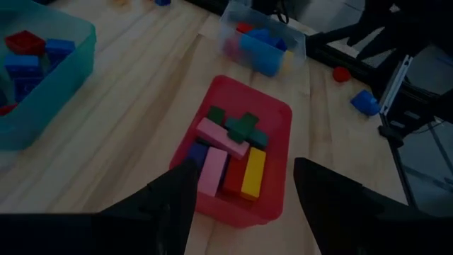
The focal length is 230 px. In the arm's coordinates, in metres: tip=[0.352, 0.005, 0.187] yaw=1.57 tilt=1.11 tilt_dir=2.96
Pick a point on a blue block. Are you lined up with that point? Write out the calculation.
Blue block: pixel (197, 153)
Going straight down, the gripper lands: below the image
Gap right in the image ≈ 0.002 m
Gap up in the image ≈ 0.118 m
Image right, in the arm's axes = (cos(yaw), sin(yaw)) = (cos(1.57), sin(1.57)) = (0.001, 1.000)
Image up, in the arm's axes = (-sin(yaw), cos(yaw)) = (-1.000, 0.001)
Move = gap right × image right + gap up × image up = 0.002 × (0.001, 1.000) + 0.118 × (-1.000, 0.001) = (-0.118, 0.002) m
Target = tip + move = (0.352, 0.005) + (-0.118, 0.002) = (0.234, 0.007) m
Length of the move = √((-0.118)² + 0.002²) = 0.118 m
Lined up (within 0.02 m)? 0.118 ≥ 0.02, so no
